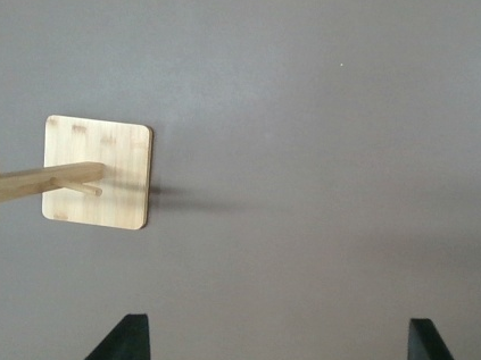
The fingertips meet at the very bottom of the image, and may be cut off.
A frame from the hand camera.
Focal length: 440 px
For alignment with the rack located at (25, 184), would you move the gripper left or right?
left
What distance along the pointing axis separates the jaws from the rack located at (25, 184) in cm? No need to be exact. Number only.
32
